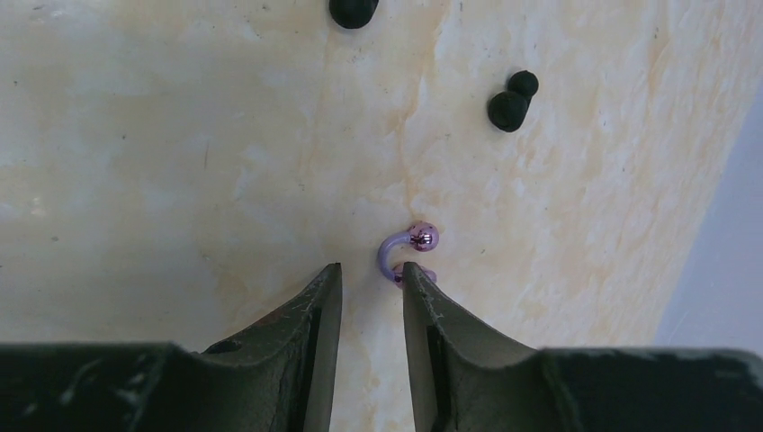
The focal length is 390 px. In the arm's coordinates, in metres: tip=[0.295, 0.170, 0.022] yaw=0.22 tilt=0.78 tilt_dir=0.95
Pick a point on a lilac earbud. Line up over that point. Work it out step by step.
Lilac earbud: at (422, 234)
Where the gripper would land: (355, 261)
Offset right in the picture ≈ 0.027 m
Offset up in the picture ≈ 0.008 m
Picture right, in the arm's axes = (cos(yaw), sin(yaw)) = (cos(0.22), sin(0.22)) = (0.976, 0.218)
Picture up, in the arm's axes = (-sin(yaw), cos(yaw)) = (-0.218, 0.976)
Move = offset right * picture right + offset up * picture up = 0.027 * (0.976, 0.218) + 0.008 * (-0.218, 0.976) = (0.025, 0.014) m
Target = tip + move = (0.295, 0.170) + (0.025, 0.014) = (0.320, 0.184) m
Distance to move = sqrt(0.025^2 + 0.014^2) = 0.029 m
Lined up before the move (within 0.02 m)? 0.029 >= 0.02, so no
